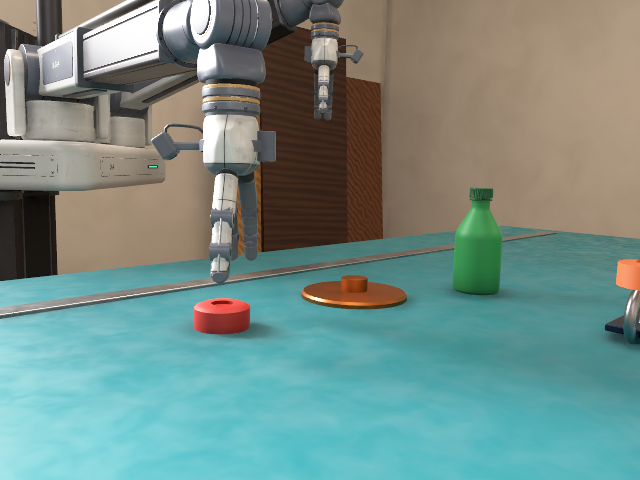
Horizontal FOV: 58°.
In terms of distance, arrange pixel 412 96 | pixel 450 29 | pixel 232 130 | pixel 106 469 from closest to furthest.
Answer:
pixel 106 469, pixel 232 130, pixel 450 29, pixel 412 96

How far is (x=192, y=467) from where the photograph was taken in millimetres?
332

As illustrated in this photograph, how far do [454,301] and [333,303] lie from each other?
17.1cm

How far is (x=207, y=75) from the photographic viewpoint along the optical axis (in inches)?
22.67

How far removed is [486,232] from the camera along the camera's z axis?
2.613 ft

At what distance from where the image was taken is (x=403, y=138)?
3.834 meters

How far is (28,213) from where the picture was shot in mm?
1297

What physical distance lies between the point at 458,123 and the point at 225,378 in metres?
3.306

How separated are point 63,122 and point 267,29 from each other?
66.3 cm

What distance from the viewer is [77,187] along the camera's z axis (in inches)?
41.35

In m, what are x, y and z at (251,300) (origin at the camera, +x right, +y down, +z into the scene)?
(-0.089, 0.078, 0.746)

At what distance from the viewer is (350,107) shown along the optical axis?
3.523m

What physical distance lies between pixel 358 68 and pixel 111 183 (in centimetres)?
282.0

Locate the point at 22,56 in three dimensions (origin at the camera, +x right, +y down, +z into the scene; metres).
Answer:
(-0.550, -0.339, 1.063)

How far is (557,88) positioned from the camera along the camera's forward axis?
309.3 cm

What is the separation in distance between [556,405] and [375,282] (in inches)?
18.26

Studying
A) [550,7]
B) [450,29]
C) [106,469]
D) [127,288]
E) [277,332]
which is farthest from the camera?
[450,29]

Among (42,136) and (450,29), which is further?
(450,29)

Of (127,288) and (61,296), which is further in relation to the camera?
(127,288)

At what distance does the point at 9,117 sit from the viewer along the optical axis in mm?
1092

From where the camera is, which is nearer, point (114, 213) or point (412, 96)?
point (114, 213)

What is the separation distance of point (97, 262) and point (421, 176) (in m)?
2.088

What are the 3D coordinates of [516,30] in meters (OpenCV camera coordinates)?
(1.105, -1.178, 3.231)
